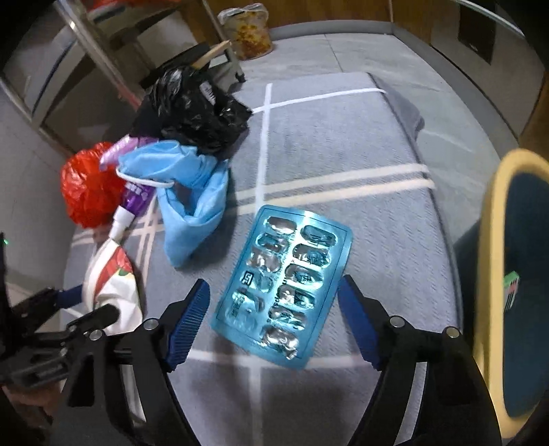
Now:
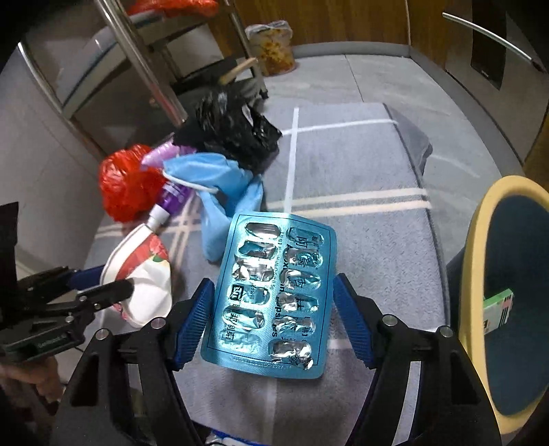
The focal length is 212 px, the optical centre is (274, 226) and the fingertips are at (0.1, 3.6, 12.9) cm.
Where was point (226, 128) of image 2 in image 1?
[181, 110]
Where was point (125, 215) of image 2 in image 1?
[91, 221]
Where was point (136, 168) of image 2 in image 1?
[96, 169]
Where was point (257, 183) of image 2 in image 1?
[222, 171]
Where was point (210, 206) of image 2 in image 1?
[164, 204]
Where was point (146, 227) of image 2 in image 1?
[112, 239]
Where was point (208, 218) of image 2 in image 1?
[164, 218]
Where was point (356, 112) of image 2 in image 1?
[336, 82]
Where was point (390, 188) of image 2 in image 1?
[382, 165]
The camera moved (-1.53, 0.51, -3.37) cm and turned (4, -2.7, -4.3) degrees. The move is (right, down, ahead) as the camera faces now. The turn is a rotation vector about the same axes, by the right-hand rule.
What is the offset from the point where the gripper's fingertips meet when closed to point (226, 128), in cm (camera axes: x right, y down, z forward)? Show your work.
Match in image 1: (181, 110)
Lens distortion: too large to triangulate
Estimated depth: about 18.8 cm
Right of the camera: about -4.7 cm
Down from the camera: about -9.6 cm
Offset = (right, down, depth) - fingertips = (-4.7, -9.6, 18.8) - (0.1, 3.6, 12.9) = (-4.8, -13.2, 5.9) cm
Would the fingertips close on that exact spot? no
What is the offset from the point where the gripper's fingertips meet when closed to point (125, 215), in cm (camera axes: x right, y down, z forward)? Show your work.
Match in image 1: (91, 221)
Lens distortion: too large to triangulate
Estimated depth: about 22.6 cm
Right of the camera: about -19.5 cm
Down from the camera: about -1.4 cm
Offset = (right, down, depth) - fingertips = (-19.5, -1.4, 22.6) - (0.1, 3.6, 12.9) = (-19.6, -5.0, 9.7) cm
Would the fingertips close on that exact spot? no
